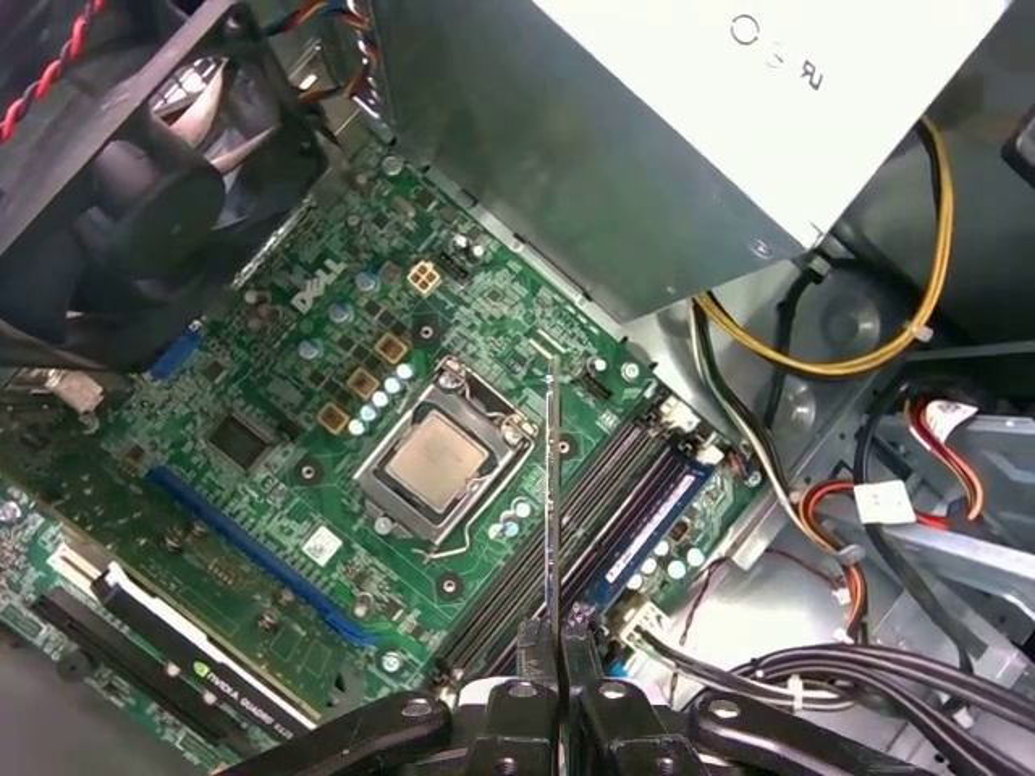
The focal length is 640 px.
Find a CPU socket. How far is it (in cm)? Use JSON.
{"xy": [461, 440], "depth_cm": 26.2}
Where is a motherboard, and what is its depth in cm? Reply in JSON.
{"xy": [299, 508], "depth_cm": 26.1}
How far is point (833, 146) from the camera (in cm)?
13.5
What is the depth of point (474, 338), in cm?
26.9
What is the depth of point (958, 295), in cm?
26.7
